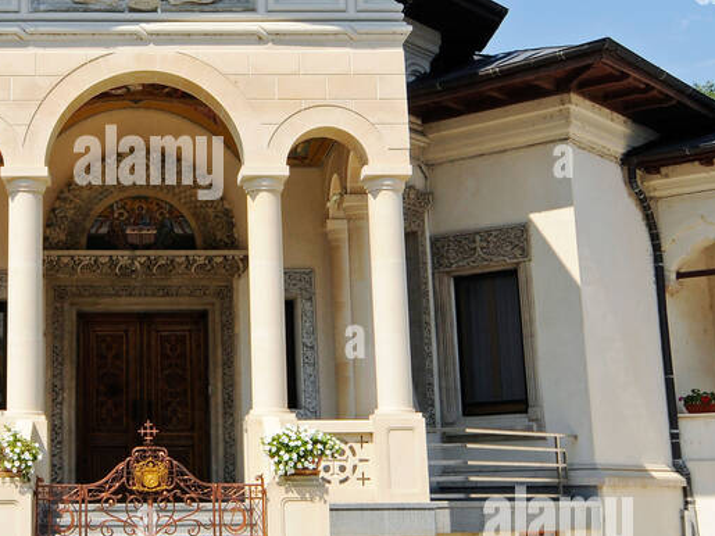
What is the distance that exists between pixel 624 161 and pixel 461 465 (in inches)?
190

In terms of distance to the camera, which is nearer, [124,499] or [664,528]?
[124,499]

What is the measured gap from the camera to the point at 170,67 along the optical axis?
11.9 m

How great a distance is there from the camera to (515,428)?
15109mm

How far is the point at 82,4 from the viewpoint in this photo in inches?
468

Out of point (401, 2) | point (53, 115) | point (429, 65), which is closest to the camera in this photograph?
point (53, 115)

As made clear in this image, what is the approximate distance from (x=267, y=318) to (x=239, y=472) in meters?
3.59

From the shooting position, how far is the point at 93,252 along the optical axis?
14.8m

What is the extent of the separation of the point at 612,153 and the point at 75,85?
7547mm

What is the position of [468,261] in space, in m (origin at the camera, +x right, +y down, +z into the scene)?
(1.34, -0.09, 15.59)

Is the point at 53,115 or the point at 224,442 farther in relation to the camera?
the point at 224,442

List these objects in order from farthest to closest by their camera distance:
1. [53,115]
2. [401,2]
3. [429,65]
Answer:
[429,65] → [401,2] → [53,115]

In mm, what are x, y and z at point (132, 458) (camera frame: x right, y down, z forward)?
(-2027, 1731, 10915)

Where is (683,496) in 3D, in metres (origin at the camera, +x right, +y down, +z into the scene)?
(3.95, 2.81, 16.08)

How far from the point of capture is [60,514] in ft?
35.2

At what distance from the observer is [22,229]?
11397mm

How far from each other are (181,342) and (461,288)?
11.8ft

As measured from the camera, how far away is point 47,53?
1172 cm

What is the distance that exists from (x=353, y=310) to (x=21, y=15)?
5628 mm

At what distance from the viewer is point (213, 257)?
594 inches

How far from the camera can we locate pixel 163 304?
15.2 meters

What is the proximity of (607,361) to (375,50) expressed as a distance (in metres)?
5.07
